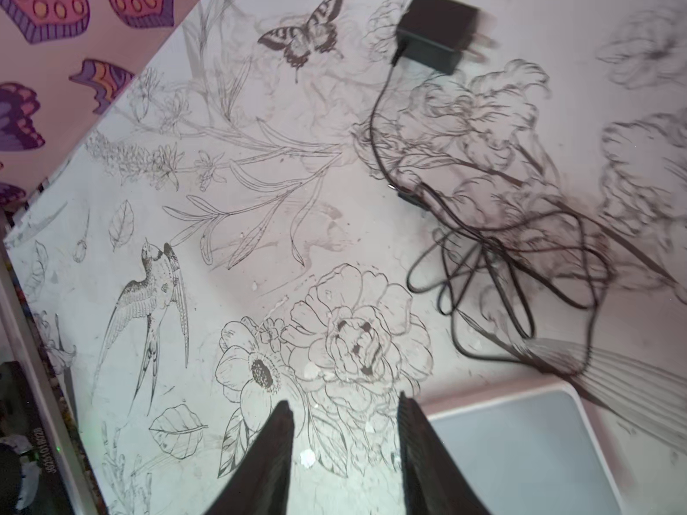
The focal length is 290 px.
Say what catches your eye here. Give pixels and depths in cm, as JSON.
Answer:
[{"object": "flat white box", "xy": [521, 447], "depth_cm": 16.7}]

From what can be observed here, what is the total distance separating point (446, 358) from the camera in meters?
0.201

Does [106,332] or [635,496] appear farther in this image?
[106,332]

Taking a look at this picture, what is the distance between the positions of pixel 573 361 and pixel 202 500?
0.286 metres

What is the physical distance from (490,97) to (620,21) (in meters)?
0.092

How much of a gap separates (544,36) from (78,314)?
47.1 centimetres

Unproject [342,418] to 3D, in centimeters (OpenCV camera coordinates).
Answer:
(0.0, 10.8, 21.5)

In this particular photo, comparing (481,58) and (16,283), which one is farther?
(16,283)

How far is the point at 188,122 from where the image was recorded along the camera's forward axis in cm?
29.1

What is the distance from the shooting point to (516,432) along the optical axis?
169 millimetres

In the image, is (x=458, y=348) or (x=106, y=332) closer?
(x=458, y=348)

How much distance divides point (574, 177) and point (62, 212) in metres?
0.483

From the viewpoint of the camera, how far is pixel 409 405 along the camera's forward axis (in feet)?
0.294

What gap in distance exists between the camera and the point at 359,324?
22.0cm

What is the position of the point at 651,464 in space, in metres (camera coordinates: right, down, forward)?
(0.173, 0.108, 0.167)

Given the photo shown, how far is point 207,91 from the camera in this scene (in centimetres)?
28.9

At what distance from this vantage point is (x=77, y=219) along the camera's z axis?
317 mm

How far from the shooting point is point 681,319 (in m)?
0.170
